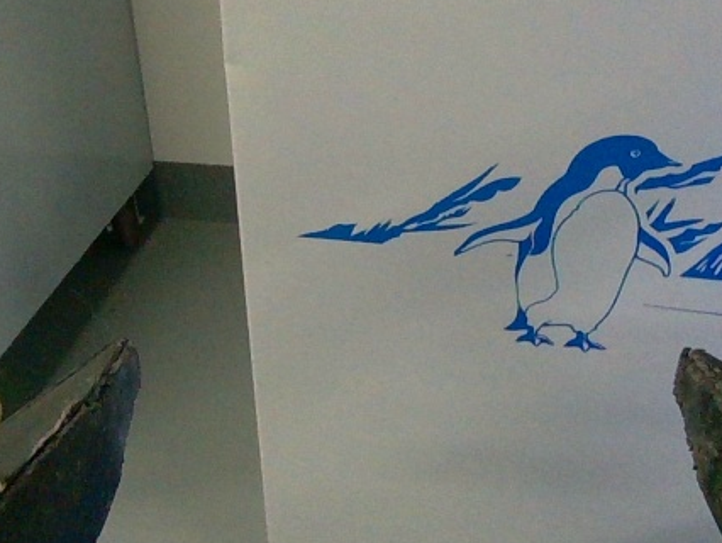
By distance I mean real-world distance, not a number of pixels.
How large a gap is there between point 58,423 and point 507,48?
0.276 metres

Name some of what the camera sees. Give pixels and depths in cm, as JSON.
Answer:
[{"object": "fridge", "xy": [483, 67], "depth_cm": 31.2}]

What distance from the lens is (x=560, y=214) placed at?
0.344m

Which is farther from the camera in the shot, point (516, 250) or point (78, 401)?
point (516, 250)

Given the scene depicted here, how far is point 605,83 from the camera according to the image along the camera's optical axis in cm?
30.6

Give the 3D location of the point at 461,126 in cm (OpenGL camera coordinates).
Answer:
(4.9, 7.1, -32.9)

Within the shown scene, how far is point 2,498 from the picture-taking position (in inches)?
2.68

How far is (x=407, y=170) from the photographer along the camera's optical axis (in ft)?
1.139

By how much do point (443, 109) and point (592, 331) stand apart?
15.1 centimetres

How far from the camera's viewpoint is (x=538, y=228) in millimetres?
351

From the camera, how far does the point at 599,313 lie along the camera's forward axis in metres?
0.371

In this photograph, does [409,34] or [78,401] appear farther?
[409,34]

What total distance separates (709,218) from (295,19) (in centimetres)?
22.3

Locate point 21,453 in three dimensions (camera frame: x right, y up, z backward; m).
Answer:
(-0.037, -0.020, -0.073)

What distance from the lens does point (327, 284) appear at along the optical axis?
0.397m

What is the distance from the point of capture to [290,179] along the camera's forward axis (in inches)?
14.30

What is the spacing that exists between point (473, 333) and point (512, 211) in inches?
3.23

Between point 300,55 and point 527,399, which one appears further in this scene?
point 527,399
